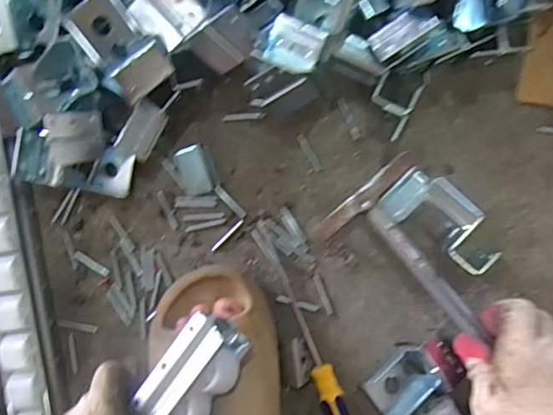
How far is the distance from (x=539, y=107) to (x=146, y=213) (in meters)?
0.362

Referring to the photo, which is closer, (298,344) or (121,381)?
(121,381)

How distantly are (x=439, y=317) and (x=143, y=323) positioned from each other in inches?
10.75

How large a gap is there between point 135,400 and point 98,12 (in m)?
0.308

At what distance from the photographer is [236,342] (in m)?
0.392

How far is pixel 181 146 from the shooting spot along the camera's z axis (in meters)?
0.472

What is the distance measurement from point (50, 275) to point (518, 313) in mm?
409

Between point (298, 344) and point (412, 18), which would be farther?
point (298, 344)

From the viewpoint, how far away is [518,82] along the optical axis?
448mm

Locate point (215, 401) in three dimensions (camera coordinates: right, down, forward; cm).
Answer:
(-4.8, 15.1, 38.7)

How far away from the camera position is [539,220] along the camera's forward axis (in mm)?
456

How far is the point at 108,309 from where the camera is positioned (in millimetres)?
475

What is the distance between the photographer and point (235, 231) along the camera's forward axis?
466 mm

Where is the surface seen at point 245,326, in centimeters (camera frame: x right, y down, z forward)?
(-2.6, 9.8, 41.2)

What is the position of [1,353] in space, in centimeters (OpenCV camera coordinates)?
(-24.8, 13.2, 43.6)

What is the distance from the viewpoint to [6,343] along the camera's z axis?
44.2 cm

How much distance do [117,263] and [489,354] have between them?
0.328 meters

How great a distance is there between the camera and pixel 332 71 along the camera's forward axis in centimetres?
45.8

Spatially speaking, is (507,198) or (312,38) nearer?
(312,38)

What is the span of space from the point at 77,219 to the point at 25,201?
0.160 ft

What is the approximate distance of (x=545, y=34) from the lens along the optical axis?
1.452 feet
